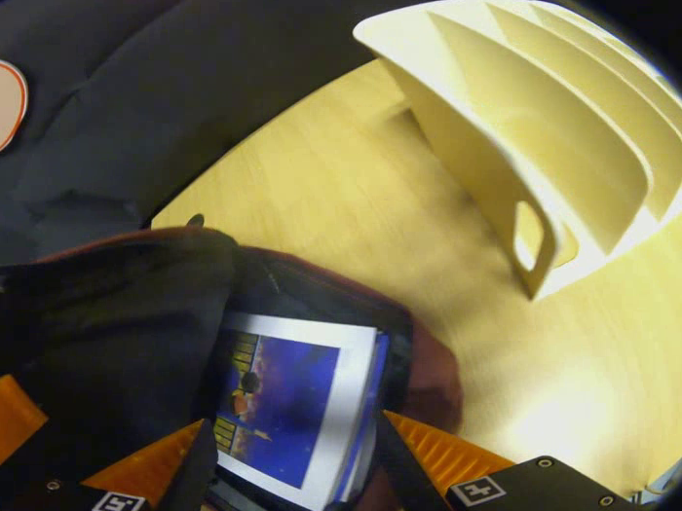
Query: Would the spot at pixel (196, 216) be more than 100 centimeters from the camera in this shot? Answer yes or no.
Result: no
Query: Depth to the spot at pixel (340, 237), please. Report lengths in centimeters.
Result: 35.5
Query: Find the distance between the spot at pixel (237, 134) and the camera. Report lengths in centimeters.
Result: 50.3
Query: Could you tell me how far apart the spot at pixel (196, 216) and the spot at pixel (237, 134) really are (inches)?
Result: 7.3
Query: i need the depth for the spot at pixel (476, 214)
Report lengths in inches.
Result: 11.5
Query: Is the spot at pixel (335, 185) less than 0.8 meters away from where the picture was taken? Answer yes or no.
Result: yes
